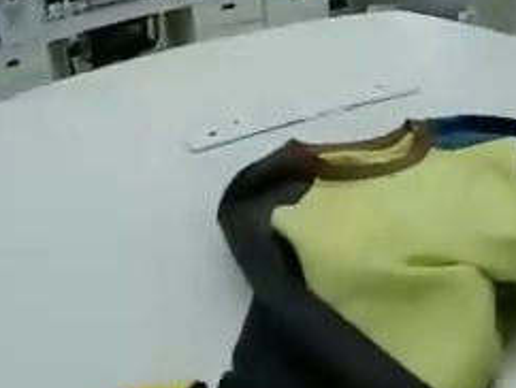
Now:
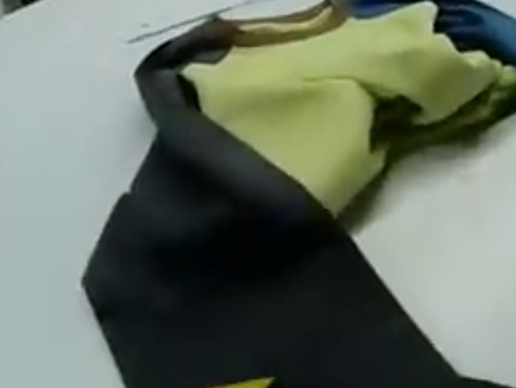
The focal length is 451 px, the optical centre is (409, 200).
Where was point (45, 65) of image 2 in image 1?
[105, 161]
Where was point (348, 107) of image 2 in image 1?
[472, 299]
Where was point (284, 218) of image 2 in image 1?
out of view
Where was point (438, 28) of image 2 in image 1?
out of view
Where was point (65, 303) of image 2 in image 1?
out of view
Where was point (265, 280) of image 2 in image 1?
out of view
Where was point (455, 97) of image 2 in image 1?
out of view
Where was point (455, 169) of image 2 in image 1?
out of view
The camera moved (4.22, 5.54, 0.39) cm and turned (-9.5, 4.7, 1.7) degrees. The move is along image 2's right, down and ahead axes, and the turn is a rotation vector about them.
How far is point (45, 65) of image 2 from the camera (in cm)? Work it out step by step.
Same point in image 1: (105, 161)
Lens distortion: too large to triangulate
Depth by eye ≈ 36.7 cm
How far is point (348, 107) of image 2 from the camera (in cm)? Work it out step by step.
Same point in image 1: (472, 299)
Lens distortion: small
Without the rotation = (472, 299) rotated by (9.5, -4.7, -1.7) degrees = (435, 221)
Parallax in y = 221 - 107 = 114 px
Pixels from centre = 221 - 200 = 21 px
Depth = (focal length * move down - pixels from centre * move ahead) / parallax = (451 * 5.54 - 21 * 0.39) / 114 = (2498.54 - 8.19) / 114 = 2490.35 / 114 = 21.8 cm
